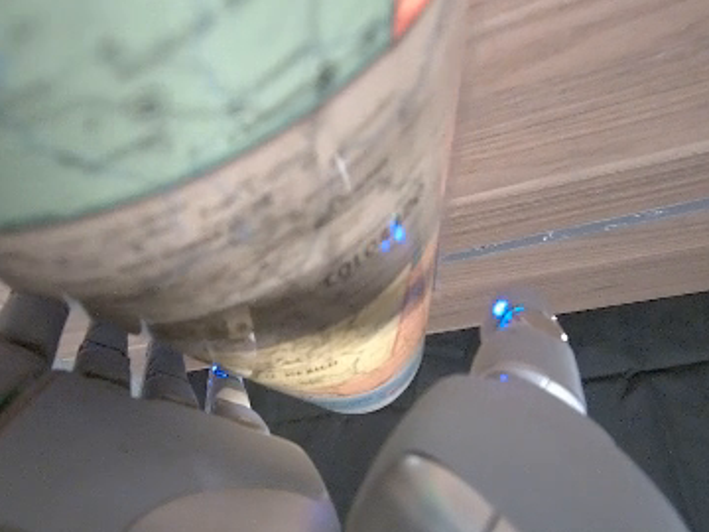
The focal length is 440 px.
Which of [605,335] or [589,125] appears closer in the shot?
[589,125]

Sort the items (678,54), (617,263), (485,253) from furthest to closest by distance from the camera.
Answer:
(617,263), (485,253), (678,54)

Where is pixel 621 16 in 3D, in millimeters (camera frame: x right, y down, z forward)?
(85, -76, 172)

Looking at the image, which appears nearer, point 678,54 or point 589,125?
point 678,54

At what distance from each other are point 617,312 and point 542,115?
51.6 centimetres

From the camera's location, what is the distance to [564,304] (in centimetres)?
52.6

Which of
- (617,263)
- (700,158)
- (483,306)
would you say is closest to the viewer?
(700,158)

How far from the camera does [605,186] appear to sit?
28.6 centimetres

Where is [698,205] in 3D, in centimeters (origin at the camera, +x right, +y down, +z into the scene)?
(21.2, -3.4, 33.4)

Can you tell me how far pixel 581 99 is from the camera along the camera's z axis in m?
0.21

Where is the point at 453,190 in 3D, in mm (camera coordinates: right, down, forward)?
(50, -37, 257)

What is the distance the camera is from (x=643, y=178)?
0.936 feet

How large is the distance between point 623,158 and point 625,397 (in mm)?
465

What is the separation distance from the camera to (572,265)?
1.338 feet

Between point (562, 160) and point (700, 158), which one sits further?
point (700, 158)

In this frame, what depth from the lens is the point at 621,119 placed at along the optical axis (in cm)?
22.7

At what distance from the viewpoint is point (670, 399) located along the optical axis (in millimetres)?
623

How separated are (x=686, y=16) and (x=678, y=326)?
0.56 meters

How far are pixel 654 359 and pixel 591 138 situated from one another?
50.0 cm

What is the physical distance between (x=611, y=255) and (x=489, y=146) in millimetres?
226

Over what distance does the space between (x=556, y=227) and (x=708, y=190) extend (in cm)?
7.9

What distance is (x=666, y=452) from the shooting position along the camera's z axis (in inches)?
24.11

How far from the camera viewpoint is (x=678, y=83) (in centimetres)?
21.3
